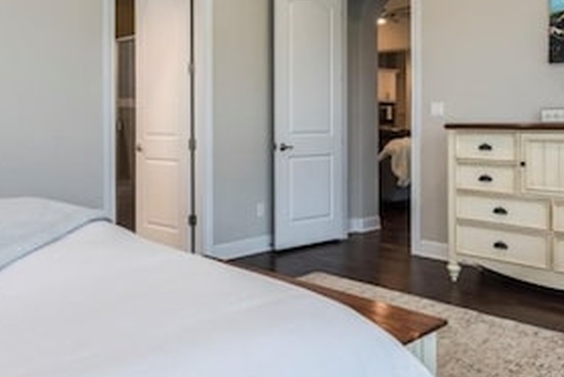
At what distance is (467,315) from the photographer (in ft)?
10.7

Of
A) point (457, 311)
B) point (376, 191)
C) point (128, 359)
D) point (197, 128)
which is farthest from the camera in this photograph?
point (376, 191)

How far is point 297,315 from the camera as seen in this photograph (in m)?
1.17

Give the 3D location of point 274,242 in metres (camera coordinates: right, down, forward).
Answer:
(-0.06, 0.40, 4.80)

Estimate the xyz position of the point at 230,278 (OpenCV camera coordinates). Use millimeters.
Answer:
(-119, 197, 1388)

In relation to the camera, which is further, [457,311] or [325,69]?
[325,69]

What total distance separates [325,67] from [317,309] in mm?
3933

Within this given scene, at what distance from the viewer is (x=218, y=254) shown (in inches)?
178

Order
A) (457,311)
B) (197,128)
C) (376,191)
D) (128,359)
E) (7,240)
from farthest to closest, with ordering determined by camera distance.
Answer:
(376,191) > (197,128) > (457,311) > (7,240) > (128,359)

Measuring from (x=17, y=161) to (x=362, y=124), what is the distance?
323 centimetres

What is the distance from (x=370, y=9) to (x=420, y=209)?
7.02ft

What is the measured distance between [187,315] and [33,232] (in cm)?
77

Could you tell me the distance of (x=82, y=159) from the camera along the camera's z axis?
3725 mm

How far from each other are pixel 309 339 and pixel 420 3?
12.8 ft

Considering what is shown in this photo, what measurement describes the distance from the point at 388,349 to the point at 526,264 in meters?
2.72

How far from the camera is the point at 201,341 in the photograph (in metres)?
1.03

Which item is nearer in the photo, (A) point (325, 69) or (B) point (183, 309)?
(B) point (183, 309)

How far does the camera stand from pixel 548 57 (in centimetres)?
381

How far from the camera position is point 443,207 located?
4.52 meters

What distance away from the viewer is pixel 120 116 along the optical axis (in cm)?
613

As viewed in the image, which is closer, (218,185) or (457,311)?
(457,311)

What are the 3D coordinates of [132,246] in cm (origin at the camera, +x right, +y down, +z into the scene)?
(-42, 15, 168)

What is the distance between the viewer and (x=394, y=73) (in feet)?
32.4
